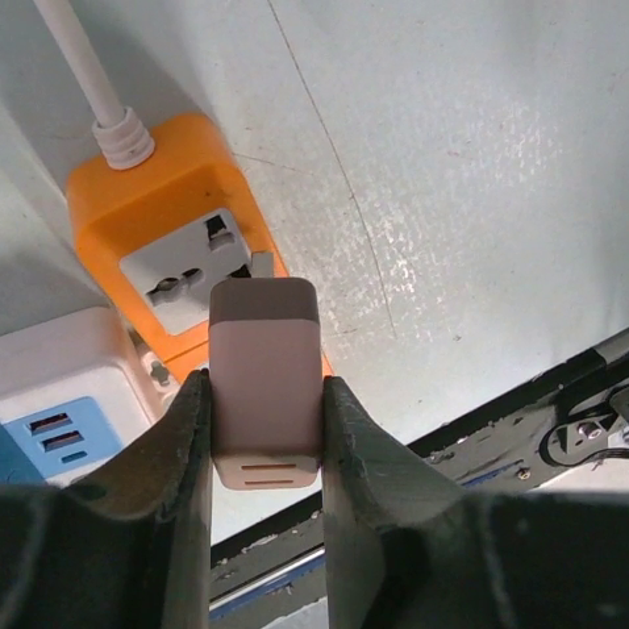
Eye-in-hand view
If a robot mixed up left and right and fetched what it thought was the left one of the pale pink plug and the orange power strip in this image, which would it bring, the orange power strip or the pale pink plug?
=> the pale pink plug
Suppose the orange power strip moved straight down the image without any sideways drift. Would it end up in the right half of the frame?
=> no
